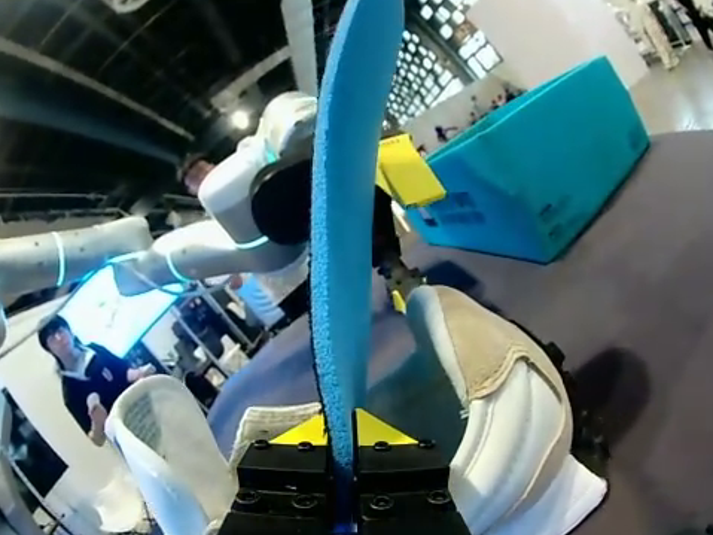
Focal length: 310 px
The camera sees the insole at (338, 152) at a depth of 3.7 in.
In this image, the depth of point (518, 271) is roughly 11.7 in.
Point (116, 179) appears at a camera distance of 188.5 in.
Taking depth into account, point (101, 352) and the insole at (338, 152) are 71.7 in apart.
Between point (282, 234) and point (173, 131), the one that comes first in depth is point (282, 234).
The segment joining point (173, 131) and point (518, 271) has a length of 267.2 in.
